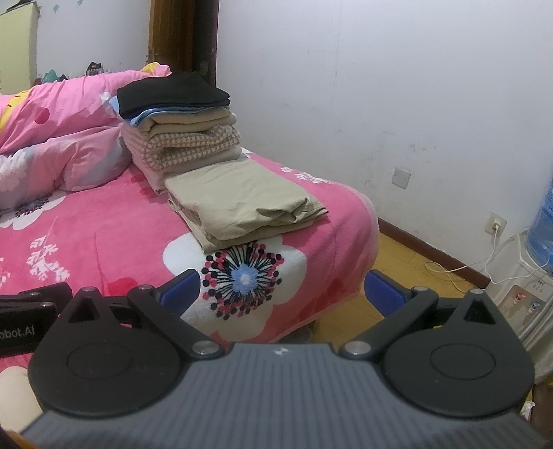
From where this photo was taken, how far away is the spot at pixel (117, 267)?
Maybe 32.2 cm.
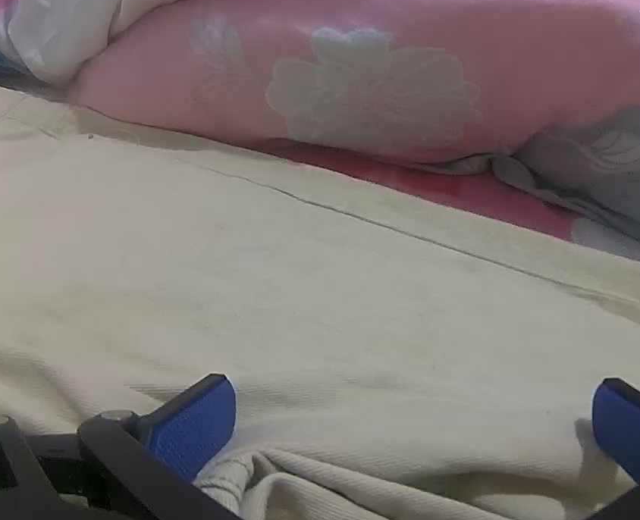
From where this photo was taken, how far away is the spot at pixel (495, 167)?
Maybe 36.5 cm.
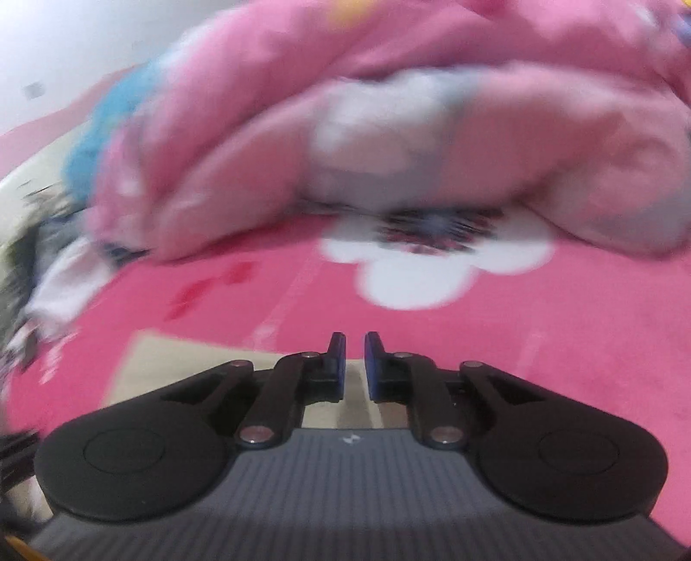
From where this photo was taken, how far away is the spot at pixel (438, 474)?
Maybe 4.7 cm.
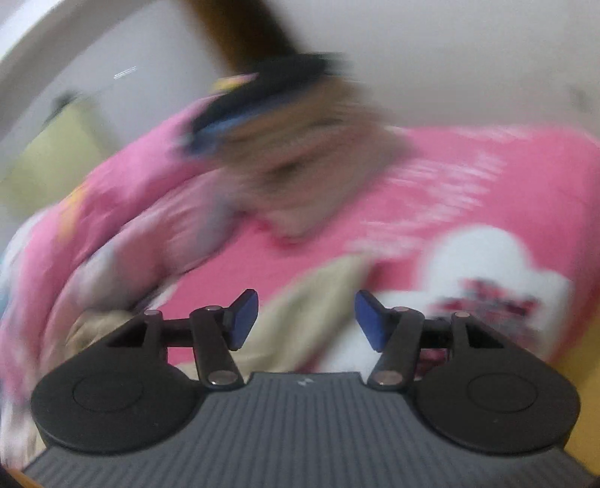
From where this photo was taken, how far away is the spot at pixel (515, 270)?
Maybe 18.0 cm.
